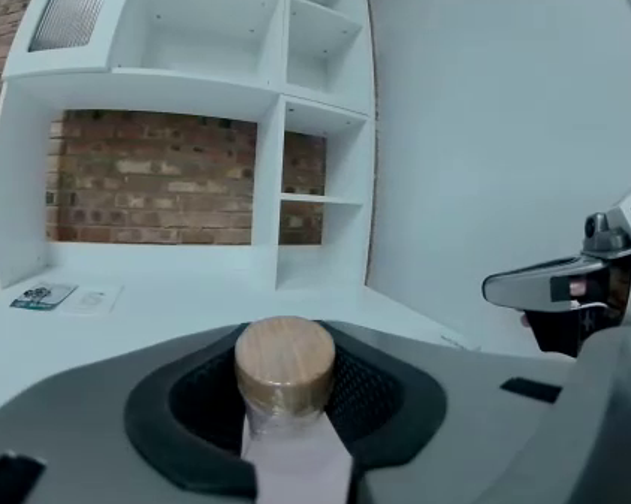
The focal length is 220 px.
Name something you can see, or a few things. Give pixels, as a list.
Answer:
- small bottle [286,374]

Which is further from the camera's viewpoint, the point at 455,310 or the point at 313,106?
the point at 455,310

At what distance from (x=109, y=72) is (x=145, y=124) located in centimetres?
30.7

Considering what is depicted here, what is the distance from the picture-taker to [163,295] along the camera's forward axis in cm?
45.6

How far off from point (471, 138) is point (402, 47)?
1.813 feet

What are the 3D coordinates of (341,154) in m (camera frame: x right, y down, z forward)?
(0.095, -0.322, 0.717)

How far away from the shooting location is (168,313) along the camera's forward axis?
0.39 meters

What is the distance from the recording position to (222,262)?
698 mm

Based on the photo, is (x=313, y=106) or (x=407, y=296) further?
(x=407, y=296)

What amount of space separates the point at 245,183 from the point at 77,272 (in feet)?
2.04

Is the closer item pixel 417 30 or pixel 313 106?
pixel 313 106

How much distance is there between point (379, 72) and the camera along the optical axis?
0.91m

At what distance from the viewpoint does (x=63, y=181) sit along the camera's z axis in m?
0.43

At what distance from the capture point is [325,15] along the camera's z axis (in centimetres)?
46.8

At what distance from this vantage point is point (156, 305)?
15.93 inches

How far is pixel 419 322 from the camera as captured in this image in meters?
0.49

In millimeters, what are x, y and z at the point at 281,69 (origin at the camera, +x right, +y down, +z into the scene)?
(-67, -442, 438)

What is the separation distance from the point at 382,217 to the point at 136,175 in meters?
1.01
